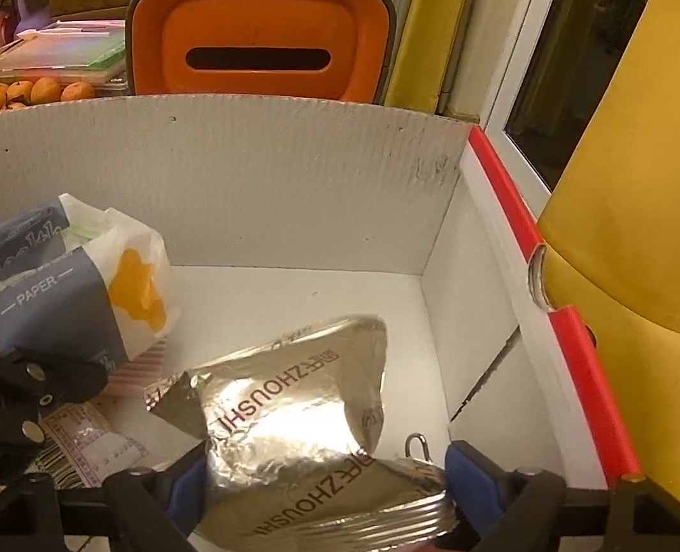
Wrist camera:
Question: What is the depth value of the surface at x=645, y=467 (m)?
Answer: 0.265

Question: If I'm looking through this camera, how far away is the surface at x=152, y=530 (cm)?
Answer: 6.3

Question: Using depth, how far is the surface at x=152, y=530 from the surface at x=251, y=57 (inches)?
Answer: 12.4

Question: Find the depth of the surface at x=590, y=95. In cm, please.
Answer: 143.1

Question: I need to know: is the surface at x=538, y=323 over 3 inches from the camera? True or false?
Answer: true

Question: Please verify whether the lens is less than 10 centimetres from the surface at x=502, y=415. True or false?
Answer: false

